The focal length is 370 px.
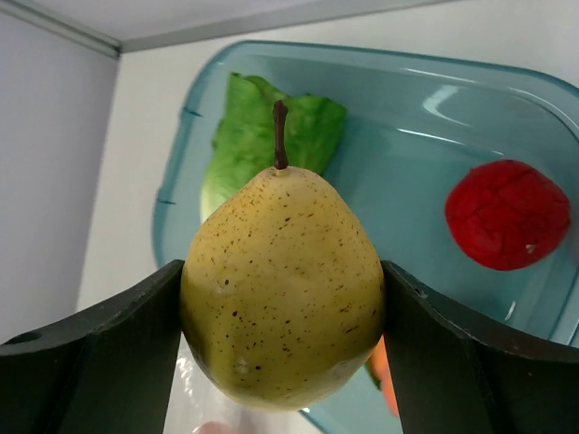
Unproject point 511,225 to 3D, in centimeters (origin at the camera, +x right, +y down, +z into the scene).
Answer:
(12.3, 0.5, 20.0)

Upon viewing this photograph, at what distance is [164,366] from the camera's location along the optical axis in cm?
11.3

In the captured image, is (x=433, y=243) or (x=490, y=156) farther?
(x=433, y=243)

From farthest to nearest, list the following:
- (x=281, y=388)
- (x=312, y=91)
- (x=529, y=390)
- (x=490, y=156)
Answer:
(x=312, y=91)
(x=490, y=156)
(x=281, y=388)
(x=529, y=390)

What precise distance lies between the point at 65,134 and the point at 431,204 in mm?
671

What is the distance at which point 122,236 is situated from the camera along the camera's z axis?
59.7 cm

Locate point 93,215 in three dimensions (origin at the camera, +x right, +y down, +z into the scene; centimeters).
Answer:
(-35.8, -0.3, 67.0)

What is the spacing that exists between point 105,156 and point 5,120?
15.8 centimetres

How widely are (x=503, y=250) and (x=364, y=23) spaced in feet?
0.830

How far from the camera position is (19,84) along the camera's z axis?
610 mm

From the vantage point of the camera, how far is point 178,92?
1.749 feet

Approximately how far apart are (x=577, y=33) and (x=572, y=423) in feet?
0.947

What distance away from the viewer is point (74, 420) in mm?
67

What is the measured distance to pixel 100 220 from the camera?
65.2cm

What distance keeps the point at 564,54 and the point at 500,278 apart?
159 mm

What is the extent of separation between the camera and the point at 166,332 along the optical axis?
11.4cm

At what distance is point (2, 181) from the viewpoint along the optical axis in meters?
0.621

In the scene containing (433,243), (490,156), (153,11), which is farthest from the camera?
(153,11)

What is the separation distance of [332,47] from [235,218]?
202 millimetres

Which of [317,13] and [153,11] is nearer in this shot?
[317,13]

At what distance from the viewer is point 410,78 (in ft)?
0.770

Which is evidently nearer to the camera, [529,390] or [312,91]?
[529,390]

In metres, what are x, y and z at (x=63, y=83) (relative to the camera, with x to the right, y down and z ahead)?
(-0.407, -0.241, 0.658)
